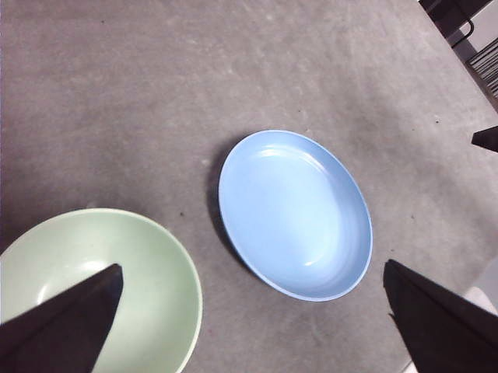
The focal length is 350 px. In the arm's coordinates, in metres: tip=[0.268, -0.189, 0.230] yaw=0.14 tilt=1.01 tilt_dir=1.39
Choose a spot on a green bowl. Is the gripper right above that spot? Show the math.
Green bowl: pixel (154, 330)
Going straight down, the gripper lands at: (146, 351)
Gap right in the image ≈ 0.004 m
Gap up in the image ≈ 0.016 m
Image right, in the arm's axes = (cos(yaw), sin(yaw)) = (cos(0.14), sin(0.14)) = (0.990, 0.140)
Image up, in the arm's axes = (-sin(yaw), cos(yaw)) = (-0.140, 0.990)
Move = gap right × image right + gap up × image up = 0.004 × (0.990, 0.140) + 0.016 × (-0.140, 0.990) = (0.002, 0.016) m
Target = tip + move = (0.268, -0.189) + (0.002, 0.016) = (0.270, -0.173) m
Length of the move = √(0.002² + 0.016²) = 0.016 m
Lined up (within 0.02 m)? 0.016 < 0.02, so yes
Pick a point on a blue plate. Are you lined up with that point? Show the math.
Blue plate: pixel (292, 206)
Going straight down, the gripper lands at: (146, 351)
Gap right in the image ≈ 0.142 m
Gap up in the image ≈ 0.161 m
Image right, in the arm's axes = (cos(yaw), sin(yaw)) = (cos(0.14), sin(0.14)) = (0.990, 0.140)
Image up, in the arm's axes = (-sin(yaw), cos(yaw)) = (-0.140, 0.990)
Move = gap right × image right + gap up × image up = 0.142 × (0.990, 0.140) + 0.161 × (-0.140, 0.990) = (0.118, 0.179) m
Target = tip + move = (0.268, -0.189) + (0.118, 0.179) = (0.386, -0.010) m
Length of the move = √(0.118² + 0.179²) = 0.214 m
Lined up (within 0.02 m)? 0.214 ≥ 0.02, so no
